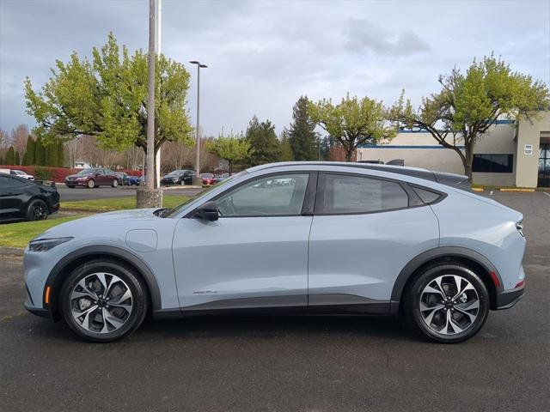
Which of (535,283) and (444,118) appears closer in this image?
(535,283)

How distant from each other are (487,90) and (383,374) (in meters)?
31.5

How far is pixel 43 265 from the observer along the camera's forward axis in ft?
13.8

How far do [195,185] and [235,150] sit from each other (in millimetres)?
11926

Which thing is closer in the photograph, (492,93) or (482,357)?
(482,357)

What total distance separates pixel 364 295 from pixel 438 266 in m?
0.71

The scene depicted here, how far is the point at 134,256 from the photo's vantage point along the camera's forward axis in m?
4.14

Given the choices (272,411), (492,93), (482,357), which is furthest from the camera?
(492,93)

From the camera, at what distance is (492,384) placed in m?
3.53

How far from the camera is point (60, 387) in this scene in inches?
136

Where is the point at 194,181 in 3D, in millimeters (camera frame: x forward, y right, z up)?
(39281, -6604, 2013)

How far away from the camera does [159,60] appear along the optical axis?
16.1 meters

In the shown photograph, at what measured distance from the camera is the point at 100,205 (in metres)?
16.1

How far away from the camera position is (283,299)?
13.7 feet

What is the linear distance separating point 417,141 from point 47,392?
43653mm

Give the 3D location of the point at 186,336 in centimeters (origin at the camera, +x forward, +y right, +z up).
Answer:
(446, -83, -122)

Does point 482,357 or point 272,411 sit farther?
point 482,357

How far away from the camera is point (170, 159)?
65.7m

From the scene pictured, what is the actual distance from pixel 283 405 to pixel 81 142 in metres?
70.3

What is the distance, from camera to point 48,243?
4.27m

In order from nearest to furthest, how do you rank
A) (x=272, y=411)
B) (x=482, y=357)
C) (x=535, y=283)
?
(x=272, y=411) → (x=482, y=357) → (x=535, y=283)

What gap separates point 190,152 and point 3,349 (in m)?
62.1

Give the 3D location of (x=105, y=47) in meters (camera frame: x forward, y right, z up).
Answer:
(15.30, -5.44, 5.08)
